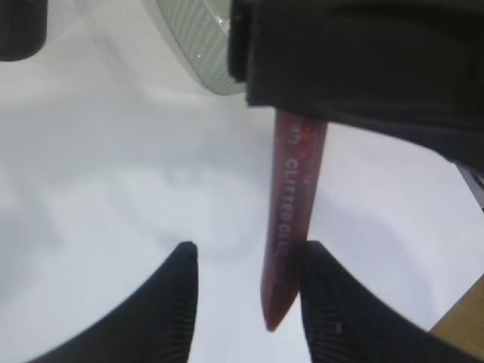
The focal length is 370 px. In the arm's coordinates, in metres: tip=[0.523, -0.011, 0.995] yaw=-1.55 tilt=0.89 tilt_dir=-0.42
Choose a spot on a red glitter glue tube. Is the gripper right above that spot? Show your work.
Red glitter glue tube: pixel (291, 228)
Spot straight below the gripper: (111, 307)
Gap right in the image ~ 0.007 m
Gap up in the image ~ 0.010 m
Image right, in the arm's axes = (cos(yaw), sin(yaw)) = (cos(-1.55), sin(-1.55)) = (0.021, -1.000)
Image up, in the arm's axes = (-sin(yaw), cos(yaw)) = (1.000, 0.021)
Move = gap right * image right + gap up * image up = 0.007 * (0.021, -1.000) + 0.010 * (1.000, 0.021) = (0.010, -0.007) m
Goal = tip + move = (0.523, -0.011) + (0.010, -0.007) = (0.533, -0.018) m
Distance to move = sqrt(0.010**2 + (-0.007)**2) = 0.012 m
Lined up (within 0.02 m)? 0.012 < 0.02, so yes
